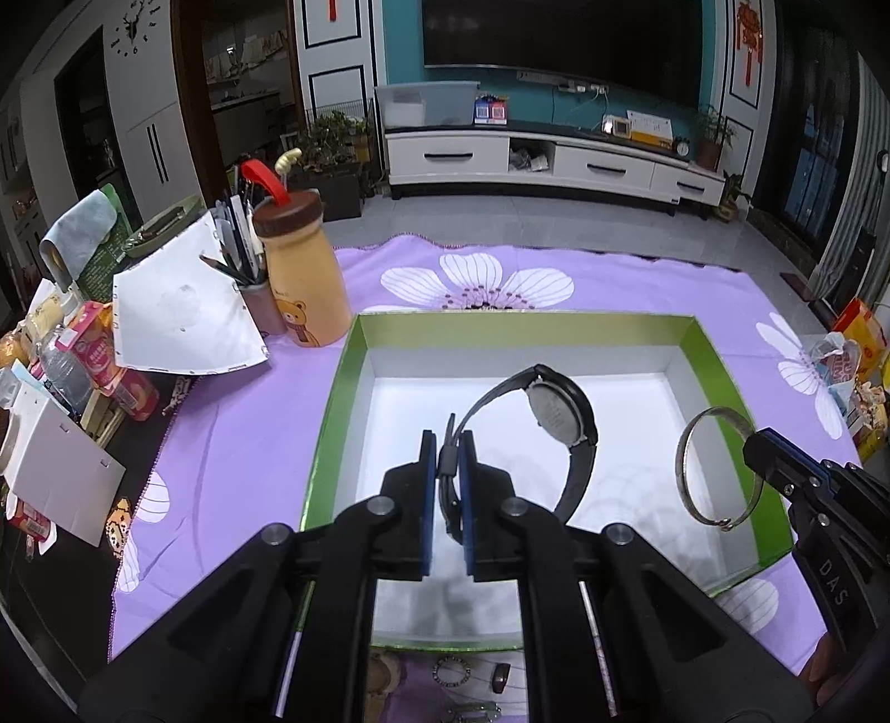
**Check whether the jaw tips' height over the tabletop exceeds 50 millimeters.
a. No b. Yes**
b

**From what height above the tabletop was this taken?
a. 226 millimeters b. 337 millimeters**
a

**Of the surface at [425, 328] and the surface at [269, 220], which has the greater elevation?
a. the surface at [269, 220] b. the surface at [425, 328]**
a

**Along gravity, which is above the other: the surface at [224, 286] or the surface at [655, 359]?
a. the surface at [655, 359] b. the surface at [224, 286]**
b

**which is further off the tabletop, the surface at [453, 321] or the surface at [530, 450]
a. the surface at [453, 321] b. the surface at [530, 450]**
a

